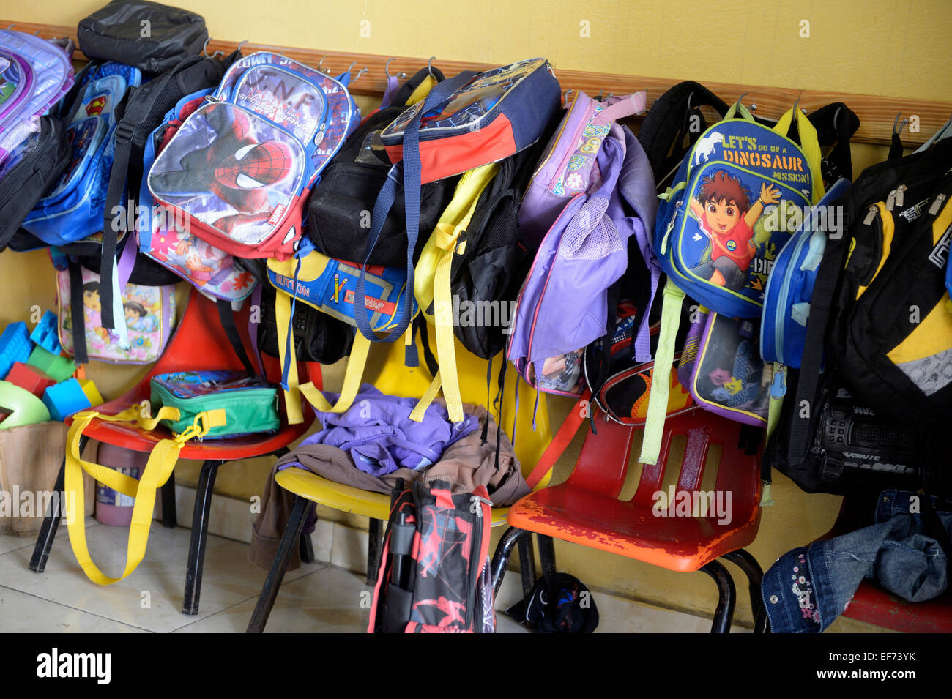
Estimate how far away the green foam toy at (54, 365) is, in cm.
237.3
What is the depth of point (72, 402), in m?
2.305
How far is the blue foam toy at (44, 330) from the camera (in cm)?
234.8
